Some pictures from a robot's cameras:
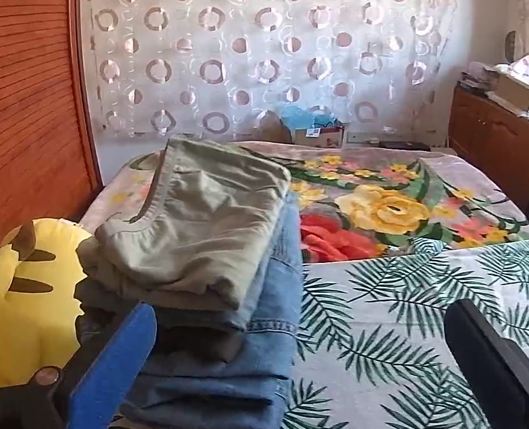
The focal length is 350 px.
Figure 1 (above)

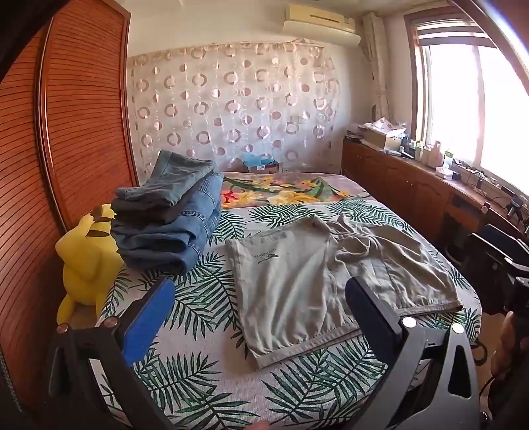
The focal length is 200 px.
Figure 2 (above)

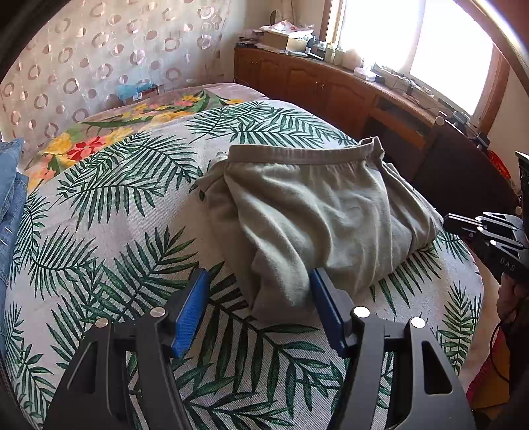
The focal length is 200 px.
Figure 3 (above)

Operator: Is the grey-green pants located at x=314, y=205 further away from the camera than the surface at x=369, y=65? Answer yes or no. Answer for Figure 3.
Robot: no
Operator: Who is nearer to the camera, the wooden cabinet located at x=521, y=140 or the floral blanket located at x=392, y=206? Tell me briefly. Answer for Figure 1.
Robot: It's the floral blanket.
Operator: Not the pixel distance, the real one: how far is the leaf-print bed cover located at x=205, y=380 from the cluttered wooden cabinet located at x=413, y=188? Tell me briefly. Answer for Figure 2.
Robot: 163 cm or so.
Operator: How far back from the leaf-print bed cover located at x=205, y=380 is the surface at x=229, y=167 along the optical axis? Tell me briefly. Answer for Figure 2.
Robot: Around 187 cm deeper.
